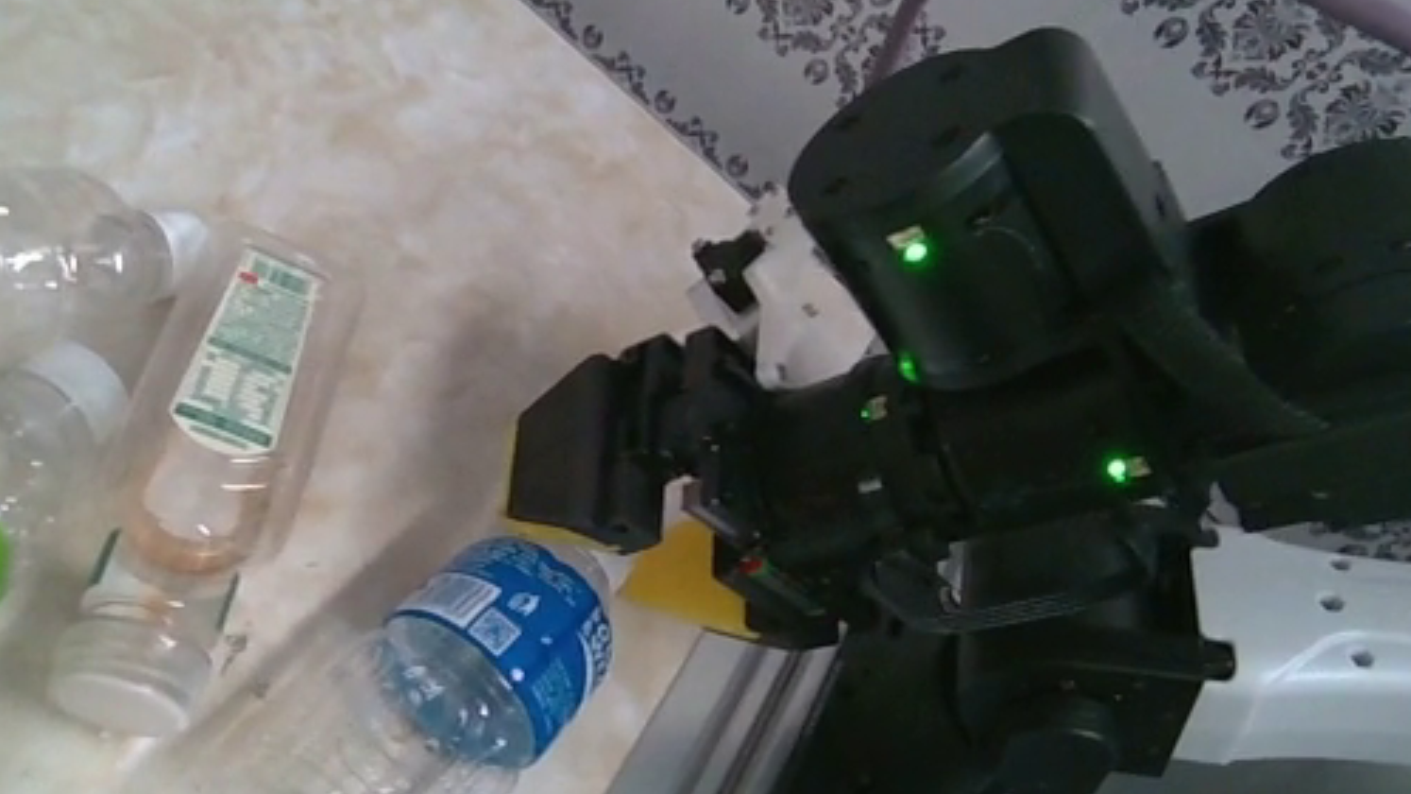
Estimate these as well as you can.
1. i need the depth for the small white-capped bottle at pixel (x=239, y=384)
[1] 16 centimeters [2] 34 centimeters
[2]
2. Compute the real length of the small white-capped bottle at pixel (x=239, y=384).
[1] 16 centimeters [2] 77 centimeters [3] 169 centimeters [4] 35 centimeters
[1]
